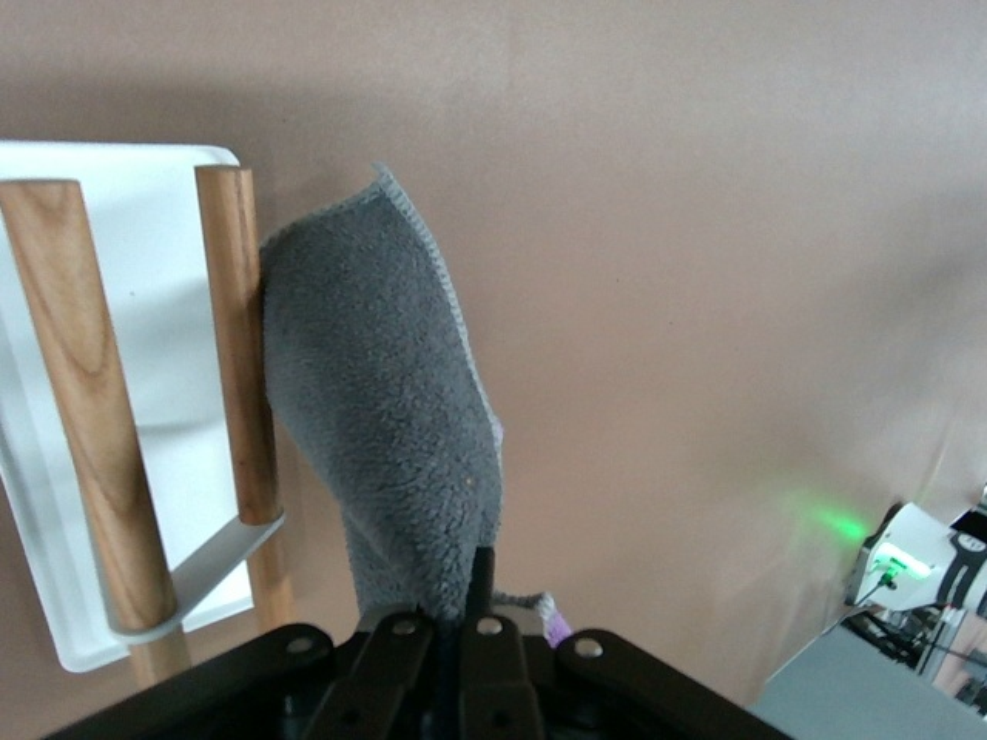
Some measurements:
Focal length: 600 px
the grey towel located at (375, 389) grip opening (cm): 5
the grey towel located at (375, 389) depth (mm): 156
